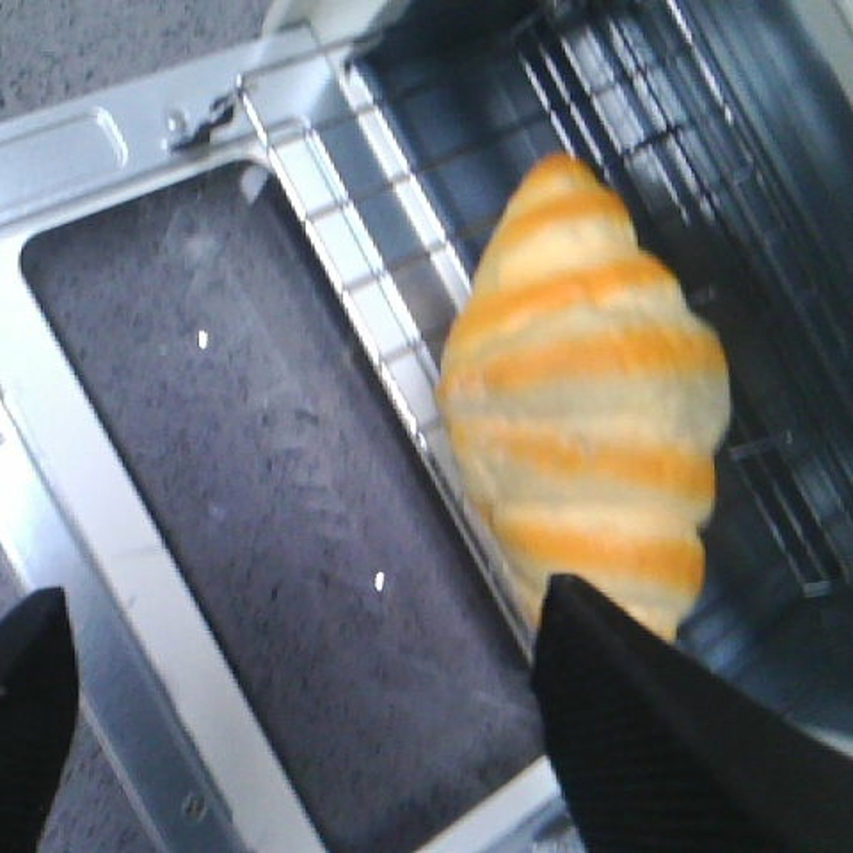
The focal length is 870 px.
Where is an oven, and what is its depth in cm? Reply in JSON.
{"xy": [166, 297], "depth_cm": 30.5}
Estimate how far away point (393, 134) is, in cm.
30.0
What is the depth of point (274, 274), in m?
0.322
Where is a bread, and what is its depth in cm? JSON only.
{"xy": [585, 386], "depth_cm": 21.8}
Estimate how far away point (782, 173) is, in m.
0.311
